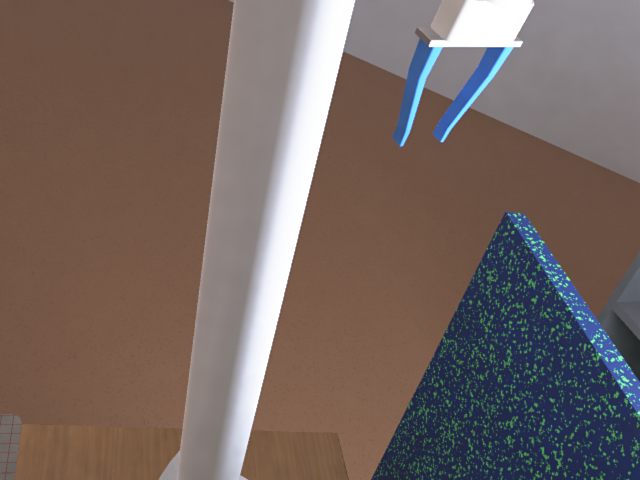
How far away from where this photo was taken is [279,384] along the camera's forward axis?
1687 mm

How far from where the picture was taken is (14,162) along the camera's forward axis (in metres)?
2.10

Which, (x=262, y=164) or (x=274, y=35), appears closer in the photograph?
(x=274, y=35)

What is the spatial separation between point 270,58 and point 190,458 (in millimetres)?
313

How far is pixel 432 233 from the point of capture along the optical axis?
7.915ft

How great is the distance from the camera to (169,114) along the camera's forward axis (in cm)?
257.7

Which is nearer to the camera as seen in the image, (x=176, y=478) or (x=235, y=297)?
(x=235, y=297)

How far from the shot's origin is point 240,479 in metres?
0.56

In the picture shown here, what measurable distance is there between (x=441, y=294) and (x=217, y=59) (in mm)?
1519

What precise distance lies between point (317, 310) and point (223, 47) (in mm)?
1673

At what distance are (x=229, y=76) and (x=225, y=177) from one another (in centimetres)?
4.8

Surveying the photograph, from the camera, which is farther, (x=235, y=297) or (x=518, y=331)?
(x=518, y=331)

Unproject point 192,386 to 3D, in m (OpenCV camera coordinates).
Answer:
(-0.077, 0.089, 0.445)

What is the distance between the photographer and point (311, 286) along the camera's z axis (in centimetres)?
201.2

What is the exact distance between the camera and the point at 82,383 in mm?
1538

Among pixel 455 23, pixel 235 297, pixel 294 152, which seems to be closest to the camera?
pixel 294 152

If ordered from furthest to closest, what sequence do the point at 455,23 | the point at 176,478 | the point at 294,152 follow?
the point at 455,23 → the point at 176,478 → the point at 294,152

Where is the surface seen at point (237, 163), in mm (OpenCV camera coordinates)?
(-36, -33, 316)

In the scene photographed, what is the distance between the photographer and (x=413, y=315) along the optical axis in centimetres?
203.2

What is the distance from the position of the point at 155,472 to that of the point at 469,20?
49.6 cm

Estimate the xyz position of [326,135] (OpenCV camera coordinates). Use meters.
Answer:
(0.025, -0.396, 2.779)

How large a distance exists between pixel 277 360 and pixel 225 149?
1.47m

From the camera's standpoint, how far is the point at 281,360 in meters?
1.75
